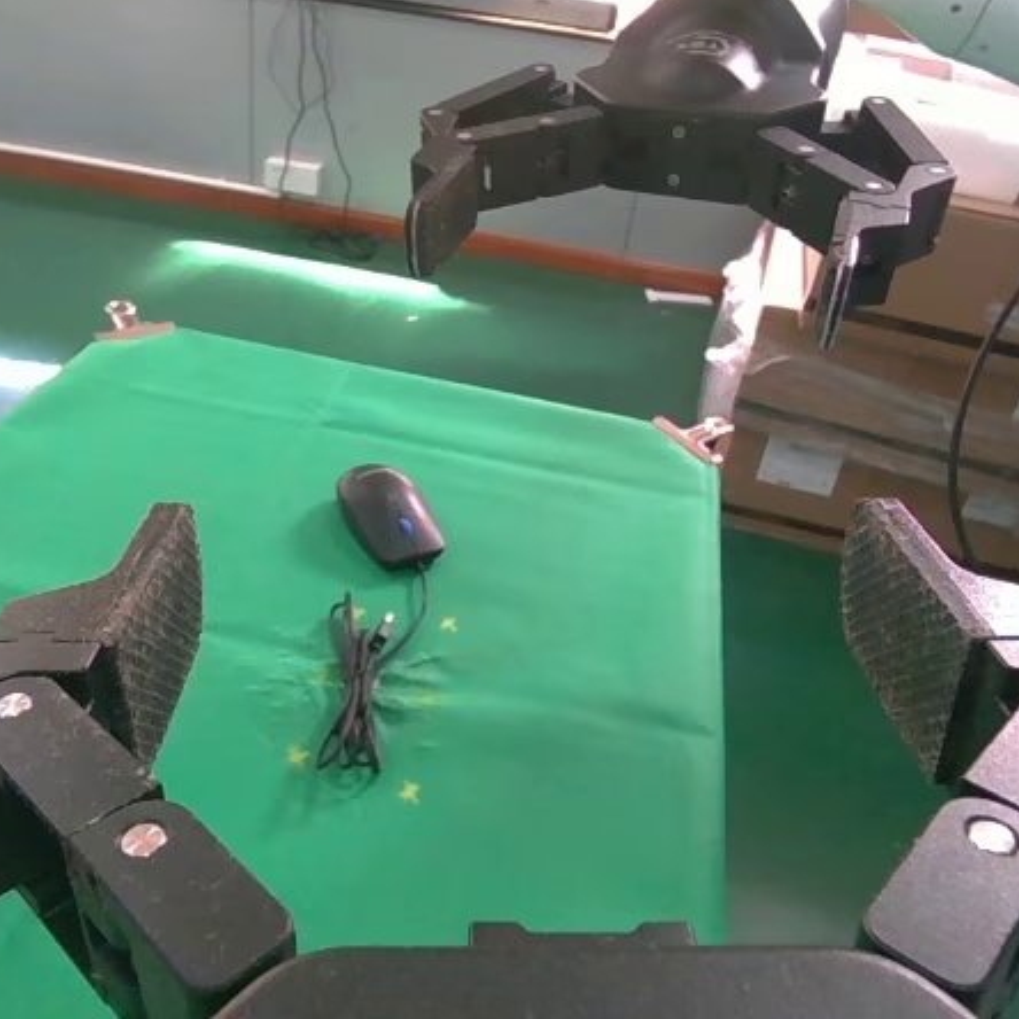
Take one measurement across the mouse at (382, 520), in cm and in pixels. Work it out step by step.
True size ≈ 5.7 cm
Opposite edges: (357, 535), (423, 498)
Size in pixels = √((423 - 357)² + (535 - 498)²) = 76 px
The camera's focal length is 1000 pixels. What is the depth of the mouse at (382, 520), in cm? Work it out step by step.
Depth = focal length · true size / size in pixels = 1000 · 5.7 / 76 = 75.0 cm
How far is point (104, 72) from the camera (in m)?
2.99
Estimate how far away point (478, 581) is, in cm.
71.1
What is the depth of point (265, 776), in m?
0.55
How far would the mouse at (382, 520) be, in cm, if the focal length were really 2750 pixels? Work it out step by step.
Depth = focal length · true size / size in pixels = 2750 · 5.7 / 76 = 206.2 cm
